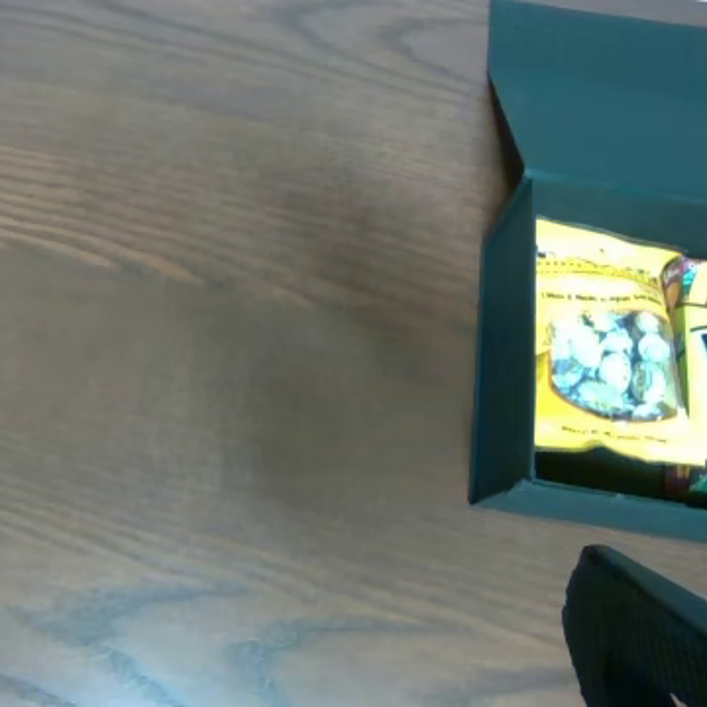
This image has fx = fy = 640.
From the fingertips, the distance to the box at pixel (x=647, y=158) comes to 41.9 cm.
